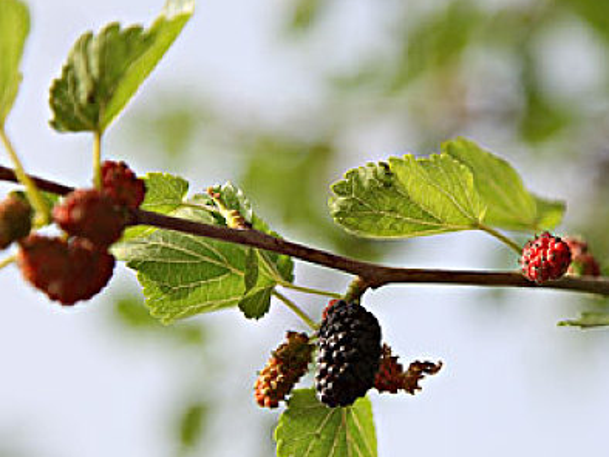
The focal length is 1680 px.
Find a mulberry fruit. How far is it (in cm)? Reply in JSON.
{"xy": [347, 354], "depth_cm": 34.1}
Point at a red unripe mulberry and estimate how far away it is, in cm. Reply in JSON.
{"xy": [65, 267], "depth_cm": 30.7}
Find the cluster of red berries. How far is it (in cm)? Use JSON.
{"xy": [82, 238], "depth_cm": 31.2}
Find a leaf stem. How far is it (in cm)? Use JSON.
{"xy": [25, 179], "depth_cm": 31.5}
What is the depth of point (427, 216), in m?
0.358
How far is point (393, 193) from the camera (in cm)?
35.2
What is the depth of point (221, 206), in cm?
34.5
